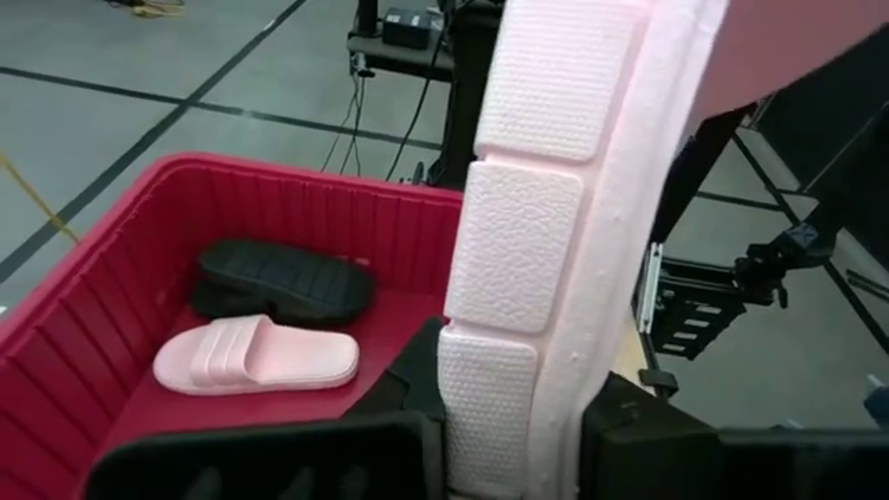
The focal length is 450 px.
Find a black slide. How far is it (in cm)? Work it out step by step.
Location: (285, 284)
Opposite edges: (198, 275), (374, 292)
Span in pixels = √((374 - 198)² + (292 - 275)²) = 177 px
Physical span ≈ 24.0 cm
Depth = focal length × physical span / span in pixels = 450 × 24.0 / 177 = 61.0 cm
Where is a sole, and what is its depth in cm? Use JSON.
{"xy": [502, 403], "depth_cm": 6.8}
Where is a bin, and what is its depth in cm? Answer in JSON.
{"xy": [84, 306], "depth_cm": 45.9}
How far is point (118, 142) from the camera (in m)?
2.296
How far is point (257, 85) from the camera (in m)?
2.901
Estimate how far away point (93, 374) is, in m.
0.483
